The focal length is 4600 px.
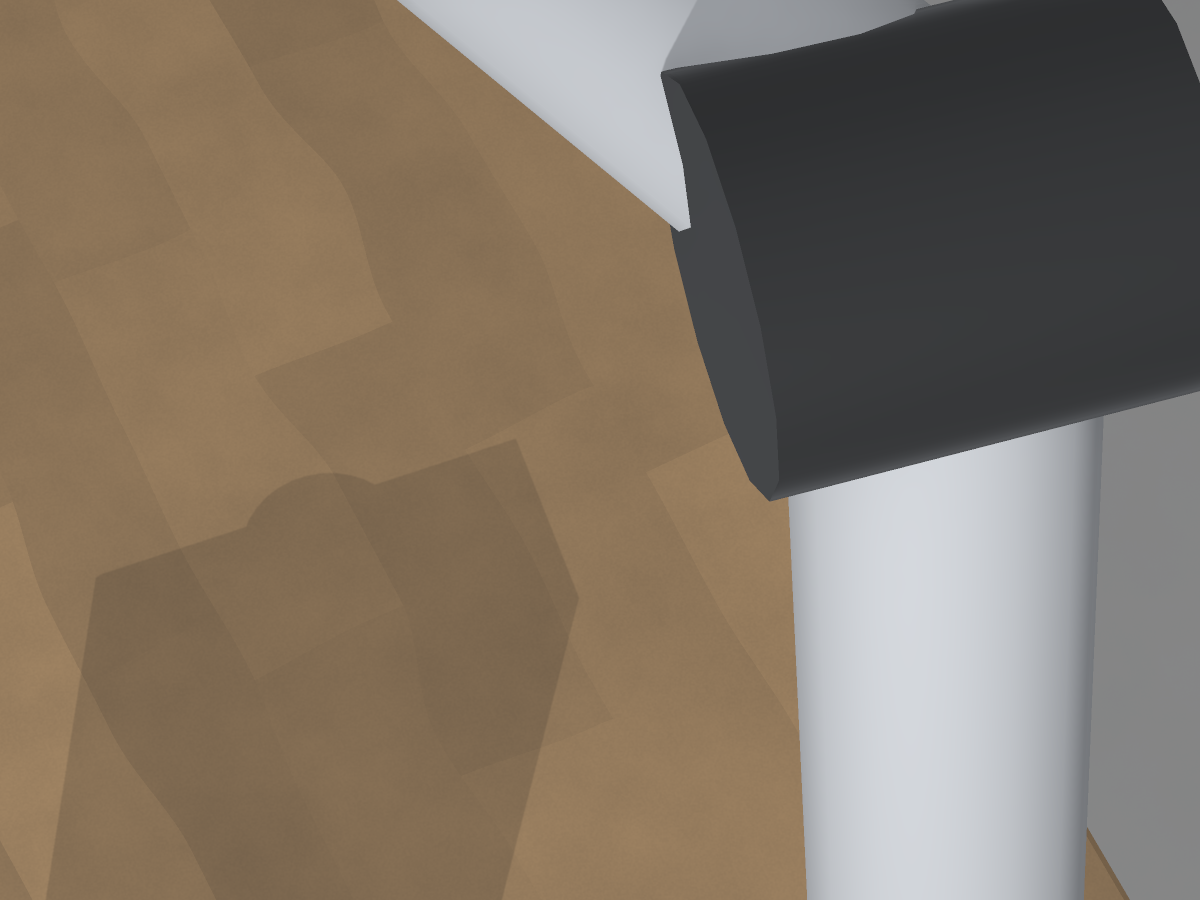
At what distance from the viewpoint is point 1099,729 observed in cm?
225.4

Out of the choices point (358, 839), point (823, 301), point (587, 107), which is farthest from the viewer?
point (358, 839)

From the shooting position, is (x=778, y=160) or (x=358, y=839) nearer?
(x=778, y=160)

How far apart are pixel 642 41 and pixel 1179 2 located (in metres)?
1.76

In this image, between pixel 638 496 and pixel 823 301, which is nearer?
pixel 823 301

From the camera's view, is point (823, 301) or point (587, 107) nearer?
point (823, 301)

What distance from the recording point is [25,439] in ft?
4.21

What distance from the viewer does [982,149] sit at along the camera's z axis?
684mm

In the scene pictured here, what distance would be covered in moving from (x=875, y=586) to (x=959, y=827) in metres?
0.07

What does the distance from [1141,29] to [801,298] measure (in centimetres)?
6.8

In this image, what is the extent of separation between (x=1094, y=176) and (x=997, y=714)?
0.413 feet

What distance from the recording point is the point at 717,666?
1.25 metres

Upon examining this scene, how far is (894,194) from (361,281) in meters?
0.63

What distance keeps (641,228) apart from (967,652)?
1.843 ft

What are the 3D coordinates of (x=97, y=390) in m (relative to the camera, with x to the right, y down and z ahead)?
(-0.141, -0.017, 1.291)

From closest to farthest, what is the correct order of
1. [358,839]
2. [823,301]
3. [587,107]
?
[823,301] → [587,107] → [358,839]

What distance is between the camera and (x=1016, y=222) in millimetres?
684

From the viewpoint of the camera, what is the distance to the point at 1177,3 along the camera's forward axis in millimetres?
2436

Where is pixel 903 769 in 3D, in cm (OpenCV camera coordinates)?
(5.2, 5.5, 79.1)

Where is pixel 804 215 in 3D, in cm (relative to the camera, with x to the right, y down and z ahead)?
(3.0, -3.5, 68.0)

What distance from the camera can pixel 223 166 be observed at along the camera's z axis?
52.05 inches

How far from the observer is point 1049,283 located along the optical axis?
0.69 metres

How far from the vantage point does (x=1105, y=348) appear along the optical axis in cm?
69.5
